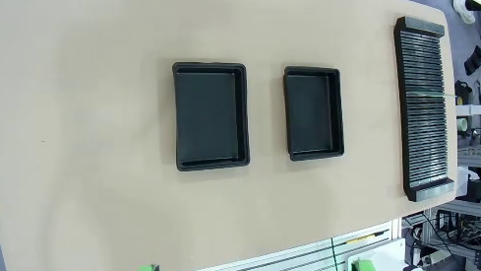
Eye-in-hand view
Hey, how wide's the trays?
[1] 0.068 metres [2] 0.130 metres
2
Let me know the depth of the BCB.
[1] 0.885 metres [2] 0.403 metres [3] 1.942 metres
1
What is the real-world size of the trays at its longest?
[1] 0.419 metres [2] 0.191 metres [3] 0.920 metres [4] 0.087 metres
2
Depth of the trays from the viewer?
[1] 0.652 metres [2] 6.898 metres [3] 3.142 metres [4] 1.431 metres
1
